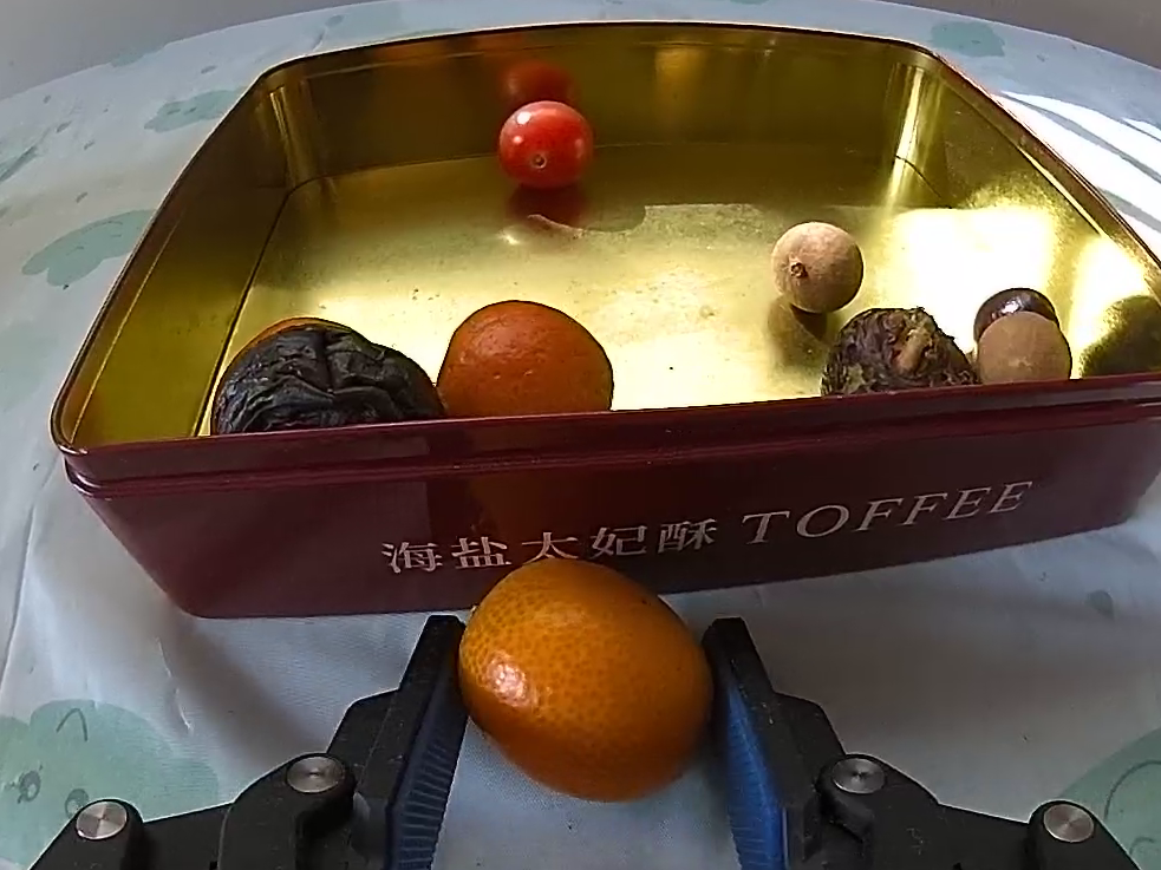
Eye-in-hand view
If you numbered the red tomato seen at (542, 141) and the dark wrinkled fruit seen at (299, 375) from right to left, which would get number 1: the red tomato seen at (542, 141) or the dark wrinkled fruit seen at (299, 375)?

the red tomato

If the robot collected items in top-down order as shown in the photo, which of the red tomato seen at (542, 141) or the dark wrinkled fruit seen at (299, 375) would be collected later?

the dark wrinkled fruit

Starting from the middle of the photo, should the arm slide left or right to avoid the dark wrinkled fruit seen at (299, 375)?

right

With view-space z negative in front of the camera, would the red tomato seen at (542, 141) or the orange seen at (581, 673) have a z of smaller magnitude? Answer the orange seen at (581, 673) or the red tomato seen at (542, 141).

the orange

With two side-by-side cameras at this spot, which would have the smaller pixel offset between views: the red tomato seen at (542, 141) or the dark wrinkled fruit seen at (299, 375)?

the red tomato

